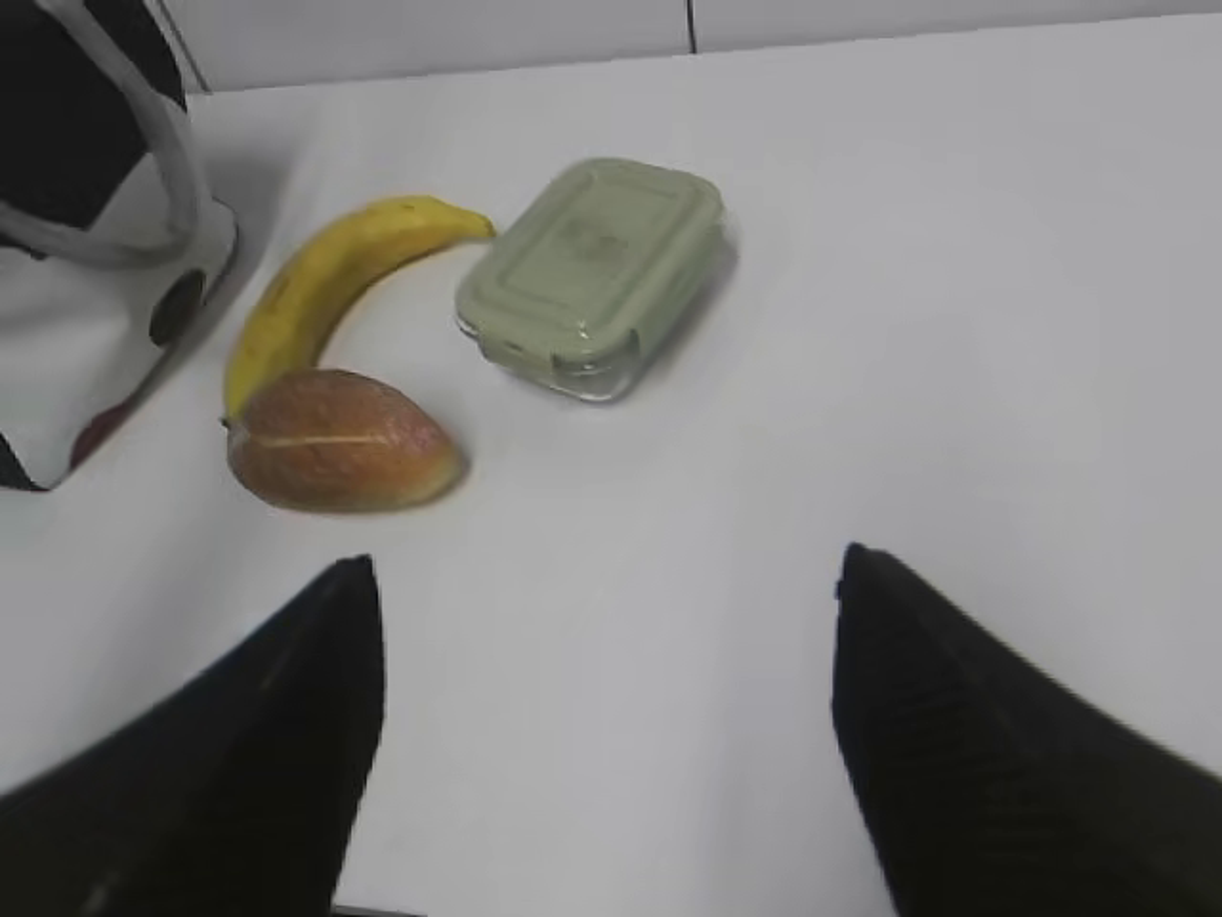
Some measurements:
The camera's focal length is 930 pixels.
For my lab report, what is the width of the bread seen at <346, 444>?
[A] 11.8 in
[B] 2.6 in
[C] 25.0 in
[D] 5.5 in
B

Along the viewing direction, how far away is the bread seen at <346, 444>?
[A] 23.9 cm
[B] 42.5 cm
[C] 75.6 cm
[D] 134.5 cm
B

